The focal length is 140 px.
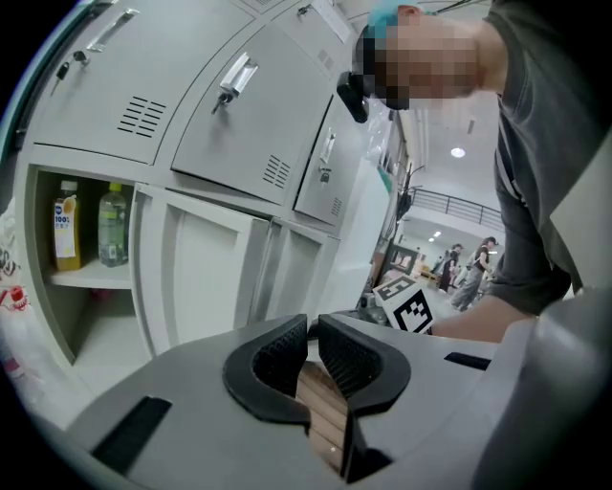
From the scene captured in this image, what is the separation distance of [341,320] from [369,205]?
70.8 cm

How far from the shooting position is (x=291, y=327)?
0.083m

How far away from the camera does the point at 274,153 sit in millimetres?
294

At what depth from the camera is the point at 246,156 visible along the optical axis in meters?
0.249

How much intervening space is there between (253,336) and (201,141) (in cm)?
28.9

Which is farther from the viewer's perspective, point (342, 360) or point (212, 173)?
point (212, 173)

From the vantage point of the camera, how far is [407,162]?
4.519m

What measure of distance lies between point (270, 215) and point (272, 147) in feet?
0.522

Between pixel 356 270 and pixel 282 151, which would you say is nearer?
pixel 282 151

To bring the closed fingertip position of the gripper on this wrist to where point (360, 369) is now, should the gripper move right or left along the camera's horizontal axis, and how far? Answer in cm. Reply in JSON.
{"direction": "right", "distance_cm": 1.9}

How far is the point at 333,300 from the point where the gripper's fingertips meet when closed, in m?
0.601

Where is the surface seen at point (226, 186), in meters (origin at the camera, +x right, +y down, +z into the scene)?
(-0.161, -0.111, 0.246)

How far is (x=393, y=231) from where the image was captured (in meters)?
1.290

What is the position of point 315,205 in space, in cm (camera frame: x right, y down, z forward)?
(1.6, -11.8, 43.7)

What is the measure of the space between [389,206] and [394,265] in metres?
1.156

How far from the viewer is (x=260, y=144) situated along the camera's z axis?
260 mm

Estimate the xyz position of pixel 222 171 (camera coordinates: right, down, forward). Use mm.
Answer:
(-160, -131, 226)

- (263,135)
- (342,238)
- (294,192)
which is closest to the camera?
(263,135)

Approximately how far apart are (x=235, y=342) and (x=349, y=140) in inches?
25.06

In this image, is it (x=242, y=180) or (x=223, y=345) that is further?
(x=242, y=180)

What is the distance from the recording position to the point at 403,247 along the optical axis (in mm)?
1850

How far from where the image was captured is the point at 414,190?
16.347ft

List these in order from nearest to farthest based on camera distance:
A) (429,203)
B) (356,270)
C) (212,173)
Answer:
(212,173)
(356,270)
(429,203)

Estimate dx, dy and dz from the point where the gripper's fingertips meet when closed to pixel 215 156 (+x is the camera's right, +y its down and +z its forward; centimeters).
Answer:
(-17.4, -20.7, 9.7)

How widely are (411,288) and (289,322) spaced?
15.6 cm

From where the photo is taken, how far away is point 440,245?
4.526 metres

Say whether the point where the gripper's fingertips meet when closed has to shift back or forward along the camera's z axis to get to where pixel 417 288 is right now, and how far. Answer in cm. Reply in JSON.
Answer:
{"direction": "forward", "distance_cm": 4.4}
